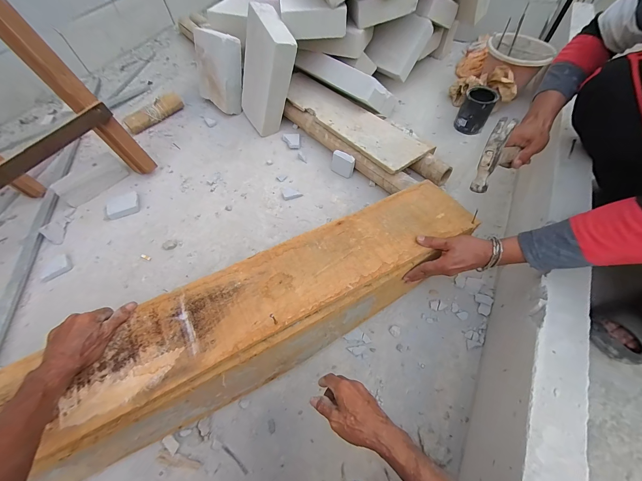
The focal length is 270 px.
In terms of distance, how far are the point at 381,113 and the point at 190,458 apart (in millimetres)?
1153

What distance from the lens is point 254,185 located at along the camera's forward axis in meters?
0.925

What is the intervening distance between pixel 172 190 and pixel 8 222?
0.541 metres

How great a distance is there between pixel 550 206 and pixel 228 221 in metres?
0.832

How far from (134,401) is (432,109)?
1279 millimetres

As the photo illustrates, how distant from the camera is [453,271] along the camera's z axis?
0.522 meters

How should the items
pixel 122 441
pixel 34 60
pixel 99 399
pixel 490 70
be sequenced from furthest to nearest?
pixel 490 70 > pixel 34 60 > pixel 122 441 > pixel 99 399

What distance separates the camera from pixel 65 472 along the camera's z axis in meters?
0.444

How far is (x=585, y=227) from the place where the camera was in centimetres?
40.8

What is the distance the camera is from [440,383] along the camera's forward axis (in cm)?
58.8

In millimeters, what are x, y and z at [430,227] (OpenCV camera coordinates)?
(235, -27, 577)

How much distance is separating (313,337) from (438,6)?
1256 mm

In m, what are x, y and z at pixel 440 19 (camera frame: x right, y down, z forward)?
(0.477, -0.882, 1.076)

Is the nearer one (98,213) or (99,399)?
(99,399)

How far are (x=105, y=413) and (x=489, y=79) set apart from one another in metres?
1.436

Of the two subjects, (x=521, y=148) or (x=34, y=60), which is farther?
(x=34, y=60)

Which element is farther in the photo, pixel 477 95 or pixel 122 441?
pixel 477 95

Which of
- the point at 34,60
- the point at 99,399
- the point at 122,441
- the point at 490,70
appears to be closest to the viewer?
the point at 99,399

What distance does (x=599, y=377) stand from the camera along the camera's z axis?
589 mm

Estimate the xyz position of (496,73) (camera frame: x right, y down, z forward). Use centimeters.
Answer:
(65.6, -62.2, 100.6)

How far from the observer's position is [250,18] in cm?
84.8

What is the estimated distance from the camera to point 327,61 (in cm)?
91.3

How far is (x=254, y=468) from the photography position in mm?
530
